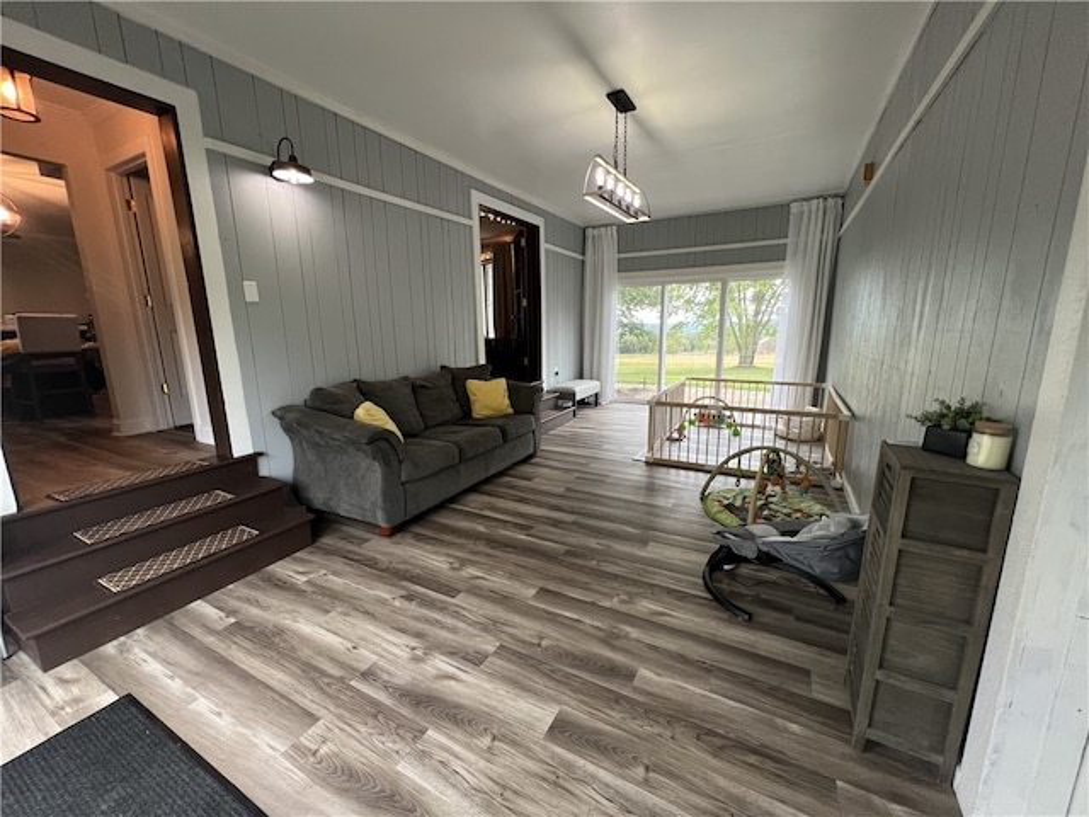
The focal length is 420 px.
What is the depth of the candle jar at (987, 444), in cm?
110.2
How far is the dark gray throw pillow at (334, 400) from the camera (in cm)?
289.5
